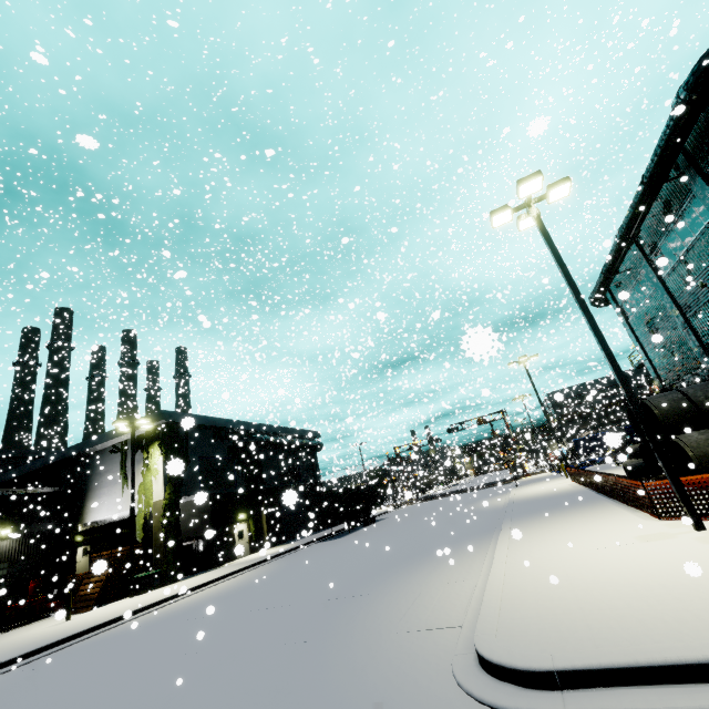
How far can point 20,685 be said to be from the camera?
9.44m

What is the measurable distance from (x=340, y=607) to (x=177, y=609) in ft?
30.5

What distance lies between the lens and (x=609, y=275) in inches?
1043

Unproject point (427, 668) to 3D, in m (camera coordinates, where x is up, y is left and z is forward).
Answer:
(-4.76, -1.10, 5.38)

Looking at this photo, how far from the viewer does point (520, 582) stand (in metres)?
7.36

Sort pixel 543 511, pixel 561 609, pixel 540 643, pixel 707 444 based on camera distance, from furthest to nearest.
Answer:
pixel 543 511, pixel 707 444, pixel 561 609, pixel 540 643

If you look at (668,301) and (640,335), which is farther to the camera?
(640,335)

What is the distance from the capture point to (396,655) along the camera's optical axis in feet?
19.9

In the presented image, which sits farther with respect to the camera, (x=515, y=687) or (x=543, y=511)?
(x=543, y=511)

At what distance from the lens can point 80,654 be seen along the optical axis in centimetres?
1117

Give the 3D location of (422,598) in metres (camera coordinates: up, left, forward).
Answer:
(-5.97, -1.67, 8.66)

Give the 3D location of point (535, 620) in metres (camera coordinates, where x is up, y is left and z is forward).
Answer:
(-4.12, -2.80, 5.48)

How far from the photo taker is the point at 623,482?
38.8 feet

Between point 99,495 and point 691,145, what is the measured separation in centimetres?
4111

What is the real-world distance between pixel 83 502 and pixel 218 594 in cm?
1776

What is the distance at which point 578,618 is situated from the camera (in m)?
5.21

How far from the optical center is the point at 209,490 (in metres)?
27.1

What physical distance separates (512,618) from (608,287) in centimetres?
3048

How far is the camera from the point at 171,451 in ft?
80.0

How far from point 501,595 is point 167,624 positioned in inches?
470

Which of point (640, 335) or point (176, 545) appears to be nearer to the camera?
point (176, 545)

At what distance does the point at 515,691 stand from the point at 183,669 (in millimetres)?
7262

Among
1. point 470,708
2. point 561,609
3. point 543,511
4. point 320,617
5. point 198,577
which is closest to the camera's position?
point 470,708
